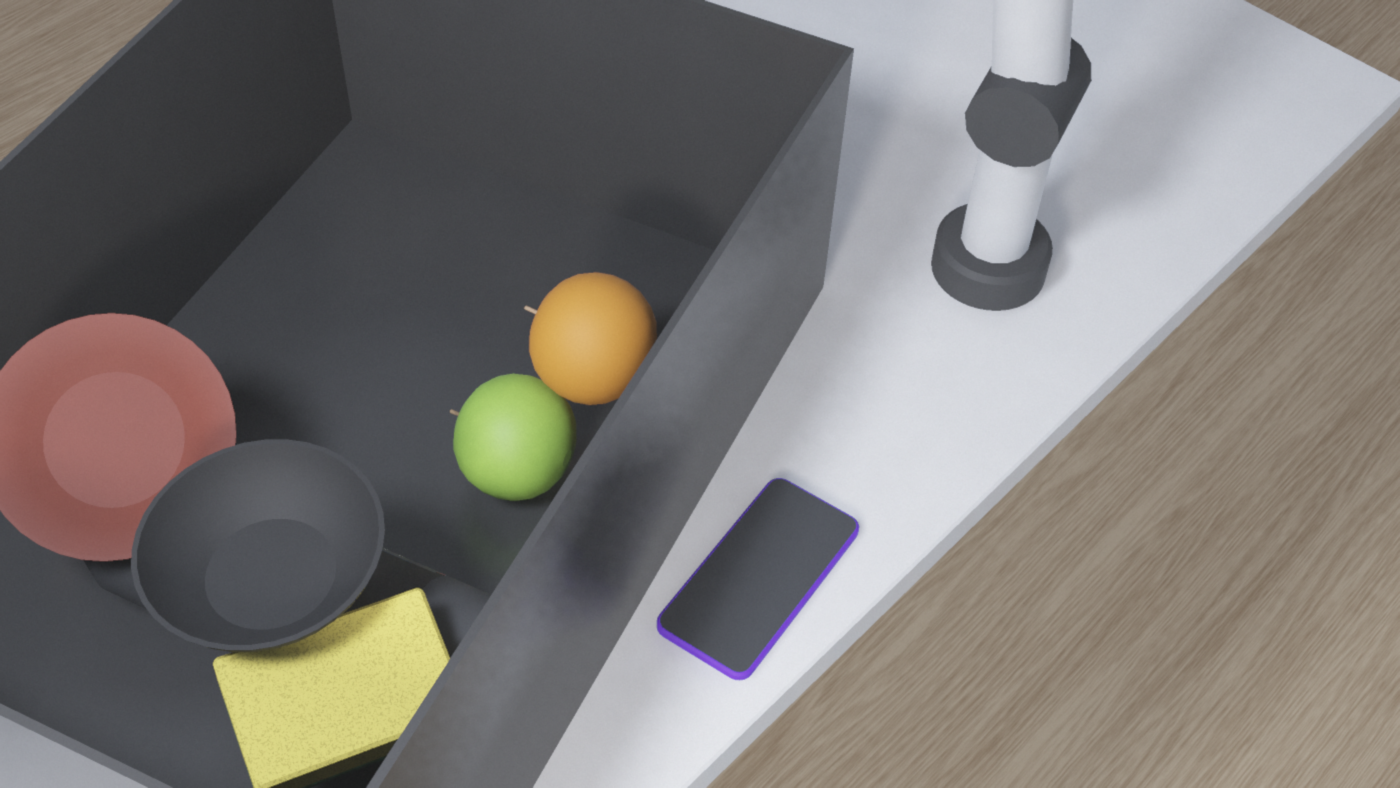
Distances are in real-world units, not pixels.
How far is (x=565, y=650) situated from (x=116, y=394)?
0.998 feet

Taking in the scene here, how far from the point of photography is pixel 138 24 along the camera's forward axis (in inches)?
109.54

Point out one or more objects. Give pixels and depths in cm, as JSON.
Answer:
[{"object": "sponge", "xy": [333, 693], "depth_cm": 88.7}, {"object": "phone", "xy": [757, 578], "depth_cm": 106.9}]

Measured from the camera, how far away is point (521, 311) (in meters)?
1.210

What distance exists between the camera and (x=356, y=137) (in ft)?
4.322

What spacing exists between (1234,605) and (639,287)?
1211 millimetres

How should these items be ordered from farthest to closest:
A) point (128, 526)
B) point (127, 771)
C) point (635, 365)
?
point (635, 365) → point (128, 526) → point (127, 771)

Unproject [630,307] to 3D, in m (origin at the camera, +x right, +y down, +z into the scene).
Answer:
(-0.043, -0.053, 1.047)

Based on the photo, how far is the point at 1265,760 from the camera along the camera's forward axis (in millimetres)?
2011

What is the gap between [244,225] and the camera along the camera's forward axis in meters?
1.239

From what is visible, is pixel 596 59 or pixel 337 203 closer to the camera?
pixel 596 59

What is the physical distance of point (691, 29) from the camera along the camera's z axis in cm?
110.9

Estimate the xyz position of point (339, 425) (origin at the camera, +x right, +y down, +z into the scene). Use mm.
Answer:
(-240, 21, 1141)

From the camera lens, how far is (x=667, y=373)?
93.6 centimetres

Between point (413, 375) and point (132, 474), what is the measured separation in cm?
23.2

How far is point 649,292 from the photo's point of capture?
48.25 inches

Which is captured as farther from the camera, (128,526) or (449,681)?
(128,526)

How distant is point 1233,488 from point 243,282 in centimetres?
147.9
